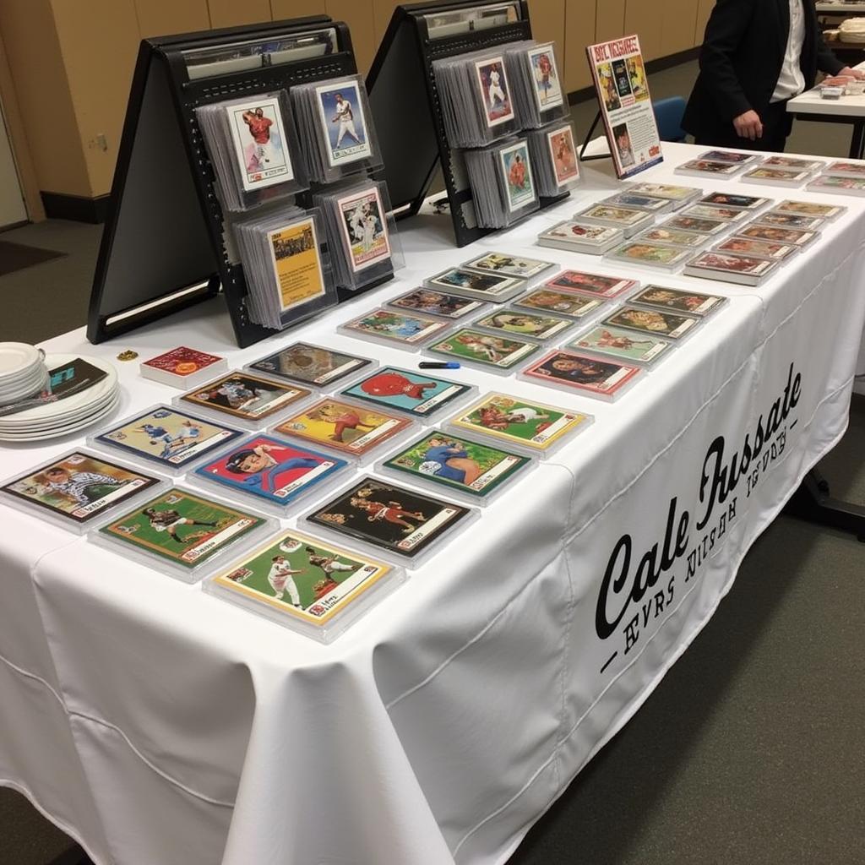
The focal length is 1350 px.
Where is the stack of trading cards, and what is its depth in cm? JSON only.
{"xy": [583, 373], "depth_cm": 129.8}
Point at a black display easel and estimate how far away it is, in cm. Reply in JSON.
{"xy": [181, 174], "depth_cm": 141.6}
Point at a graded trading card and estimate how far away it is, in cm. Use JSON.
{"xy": [302, 578], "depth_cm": 104.5}
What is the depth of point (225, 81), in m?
1.367
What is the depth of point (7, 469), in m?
1.204
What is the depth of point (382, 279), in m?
1.552
